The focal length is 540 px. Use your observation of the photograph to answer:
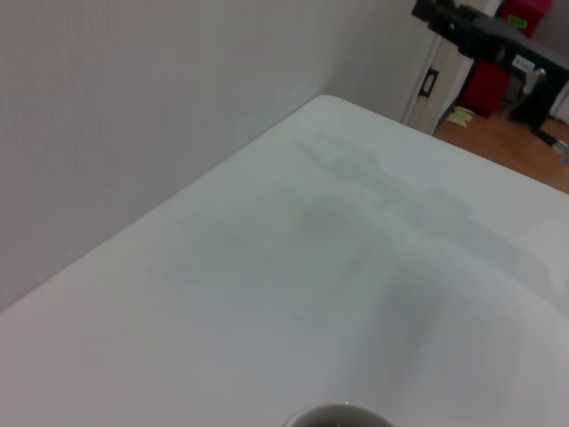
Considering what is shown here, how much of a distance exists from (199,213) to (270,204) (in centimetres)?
7.9

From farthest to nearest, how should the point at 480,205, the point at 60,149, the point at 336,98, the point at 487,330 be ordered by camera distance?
the point at 336,98, the point at 480,205, the point at 487,330, the point at 60,149

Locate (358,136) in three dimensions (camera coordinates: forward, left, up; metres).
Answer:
(0.729, -0.108, 0.107)

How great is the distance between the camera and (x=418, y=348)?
1.473ft

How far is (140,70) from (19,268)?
167 millimetres

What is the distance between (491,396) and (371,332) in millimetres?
102

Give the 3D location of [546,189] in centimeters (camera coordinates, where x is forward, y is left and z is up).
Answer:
(71.6, -35.0, 3.4)

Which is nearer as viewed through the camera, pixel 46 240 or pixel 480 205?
pixel 46 240

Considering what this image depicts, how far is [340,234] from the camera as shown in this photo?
0.549 metres

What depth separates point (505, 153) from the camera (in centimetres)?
269.0

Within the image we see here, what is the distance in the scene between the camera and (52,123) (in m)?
0.351

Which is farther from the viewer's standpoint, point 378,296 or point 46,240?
point 378,296

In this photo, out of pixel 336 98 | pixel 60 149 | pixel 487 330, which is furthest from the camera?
pixel 336 98

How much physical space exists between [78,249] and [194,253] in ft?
0.315

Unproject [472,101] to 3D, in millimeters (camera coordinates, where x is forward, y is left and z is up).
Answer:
(2929, -1040, 612)

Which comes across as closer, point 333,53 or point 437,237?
point 437,237

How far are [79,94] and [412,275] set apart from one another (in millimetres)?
334

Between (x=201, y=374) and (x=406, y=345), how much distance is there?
17.2 centimetres

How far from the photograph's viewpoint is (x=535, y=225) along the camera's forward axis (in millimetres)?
639

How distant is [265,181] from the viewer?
0.599m

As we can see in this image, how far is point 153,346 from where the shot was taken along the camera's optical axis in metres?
0.396

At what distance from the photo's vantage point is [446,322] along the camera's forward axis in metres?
0.480

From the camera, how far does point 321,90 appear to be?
2.603 feet
